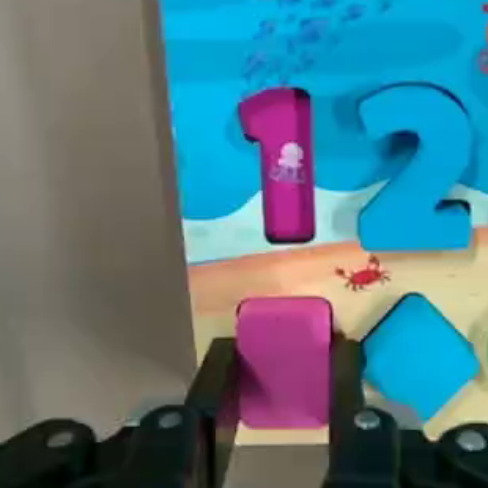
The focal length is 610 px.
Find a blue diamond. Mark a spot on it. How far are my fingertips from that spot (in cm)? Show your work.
Where the fingertips would meet: pixel (286, 372), depth: about 15.6 cm
Blue diamond: pixel (422, 351), depth: about 16.3 cm
Ahead = object depth - fingertip depth = 16.3 - 15.6 = 0.7 cm
Right of the fingertips: about 3.6 cm
Down from the fingertips: about -0.3 cm
Straight-line distance = sqrt(ahead^2 + right^2 + down^2) = sqrt(0.7^2 + 3.6^2 + (-0.3)^2) = 3.7 cm
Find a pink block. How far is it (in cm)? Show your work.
Position in the image: (282, 361)
Opposite edges: (284, 296), (284, 428)
Span in pixels = 428 - 296 = 132 px
True span: about 3.2 cm
Distance from the camera = focal length * true span / span in pixels = 610 * 3.2 / 132 = 14.8 cm
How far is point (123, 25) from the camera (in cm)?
14.8
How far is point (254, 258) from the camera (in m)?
0.16
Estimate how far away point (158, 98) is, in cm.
15.4
